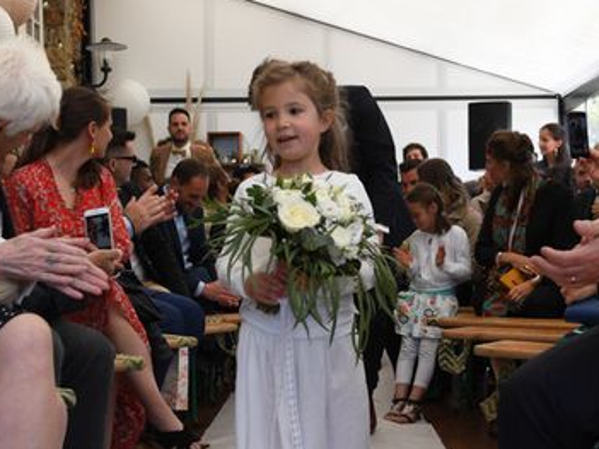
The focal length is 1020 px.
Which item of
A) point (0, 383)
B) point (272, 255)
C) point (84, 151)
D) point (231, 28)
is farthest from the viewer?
point (231, 28)

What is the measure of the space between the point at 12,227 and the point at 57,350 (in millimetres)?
696

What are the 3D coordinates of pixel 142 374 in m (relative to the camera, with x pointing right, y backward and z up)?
(-0.57, -3.72, -0.55)

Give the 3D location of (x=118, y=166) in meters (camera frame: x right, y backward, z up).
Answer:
(-1.02, -5.80, 0.33)

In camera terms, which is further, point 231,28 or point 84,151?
point 231,28

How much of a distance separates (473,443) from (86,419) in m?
2.39

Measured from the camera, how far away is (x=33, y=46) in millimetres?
3039

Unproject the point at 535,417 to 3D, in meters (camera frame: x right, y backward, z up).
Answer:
(0.47, -2.01, -0.38)

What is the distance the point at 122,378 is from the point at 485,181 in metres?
4.71

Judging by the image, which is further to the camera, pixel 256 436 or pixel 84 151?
pixel 84 151

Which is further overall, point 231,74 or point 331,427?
point 231,74

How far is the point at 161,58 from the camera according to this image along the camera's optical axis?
1464 cm

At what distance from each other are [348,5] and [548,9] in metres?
3.11

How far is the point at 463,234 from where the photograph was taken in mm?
5859

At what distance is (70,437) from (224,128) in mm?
12281

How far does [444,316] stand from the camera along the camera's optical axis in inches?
223

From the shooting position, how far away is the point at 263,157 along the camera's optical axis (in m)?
2.88

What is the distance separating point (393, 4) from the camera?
41.9ft

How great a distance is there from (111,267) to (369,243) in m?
0.85

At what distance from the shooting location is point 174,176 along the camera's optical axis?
604cm

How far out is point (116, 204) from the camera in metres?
3.70

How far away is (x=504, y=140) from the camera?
5469mm

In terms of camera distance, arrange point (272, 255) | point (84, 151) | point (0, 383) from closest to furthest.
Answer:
point (0, 383) → point (272, 255) → point (84, 151)
